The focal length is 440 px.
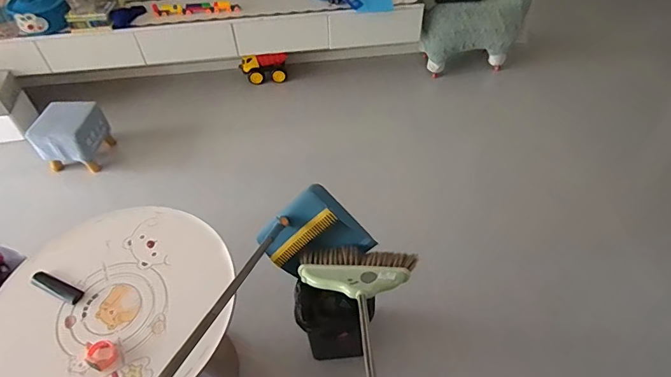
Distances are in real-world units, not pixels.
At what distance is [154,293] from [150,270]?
72mm

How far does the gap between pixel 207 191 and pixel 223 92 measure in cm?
50.9

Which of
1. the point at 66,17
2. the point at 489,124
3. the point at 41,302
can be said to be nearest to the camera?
the point at 41,302

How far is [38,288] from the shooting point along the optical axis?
1036mm

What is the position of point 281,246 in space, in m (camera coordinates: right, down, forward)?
(-0.136, 0.146, 1.120)

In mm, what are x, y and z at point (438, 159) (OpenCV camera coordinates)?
(524, -148, 2260)

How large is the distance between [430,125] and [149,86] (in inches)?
55.58

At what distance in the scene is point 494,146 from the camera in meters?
2.264

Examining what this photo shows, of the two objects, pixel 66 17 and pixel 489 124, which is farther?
pixel 489 124

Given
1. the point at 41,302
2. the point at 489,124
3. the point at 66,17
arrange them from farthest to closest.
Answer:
the point at 489,124 > the point at 66,17 > the point at 41,302

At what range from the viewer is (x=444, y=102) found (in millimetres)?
2311

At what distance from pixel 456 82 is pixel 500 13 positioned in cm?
37.5

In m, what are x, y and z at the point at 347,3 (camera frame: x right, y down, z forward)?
(0.056, -0.840, 2.013)

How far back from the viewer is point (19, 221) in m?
1.914

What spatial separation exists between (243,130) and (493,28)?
4.299 feet

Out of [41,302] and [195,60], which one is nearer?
[41,302]

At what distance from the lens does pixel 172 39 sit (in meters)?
2.048

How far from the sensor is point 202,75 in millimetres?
2185

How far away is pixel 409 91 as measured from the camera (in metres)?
2.321

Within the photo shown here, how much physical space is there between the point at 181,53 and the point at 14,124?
78.9cm

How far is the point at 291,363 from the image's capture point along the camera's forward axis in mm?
1581

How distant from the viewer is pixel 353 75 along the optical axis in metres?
2.311

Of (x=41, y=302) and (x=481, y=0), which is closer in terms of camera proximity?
(x=41, y=302)
